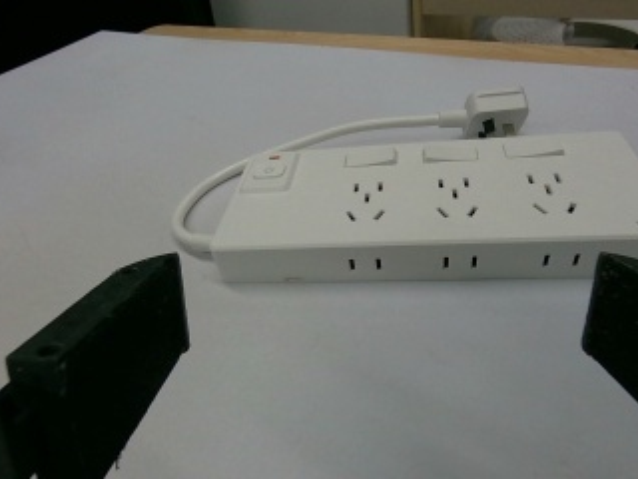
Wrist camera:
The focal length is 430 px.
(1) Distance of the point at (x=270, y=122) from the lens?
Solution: I'd estimate 35.5 centimetres.
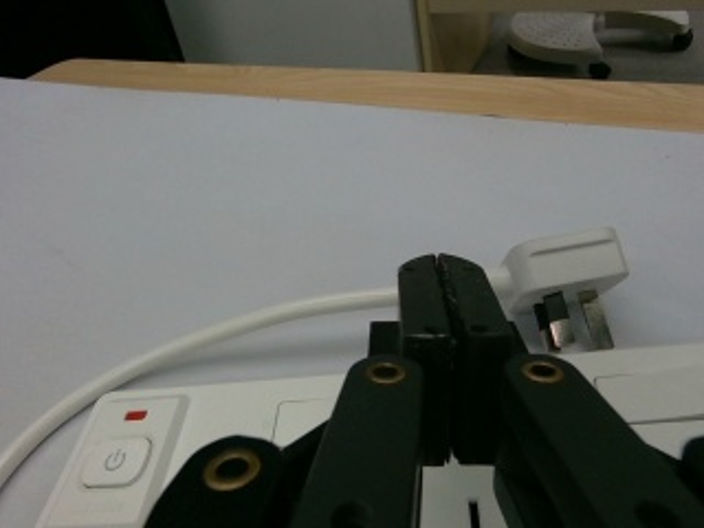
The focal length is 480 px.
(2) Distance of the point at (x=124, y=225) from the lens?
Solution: I'd estimate 27.3 centimetres.
